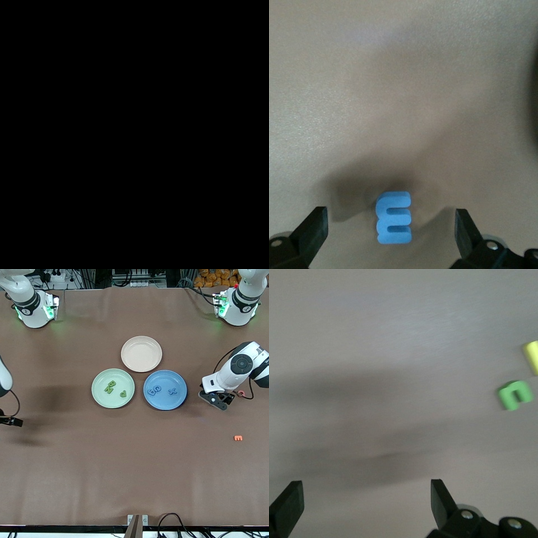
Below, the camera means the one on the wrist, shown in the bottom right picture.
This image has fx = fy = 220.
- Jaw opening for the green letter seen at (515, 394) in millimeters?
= 28
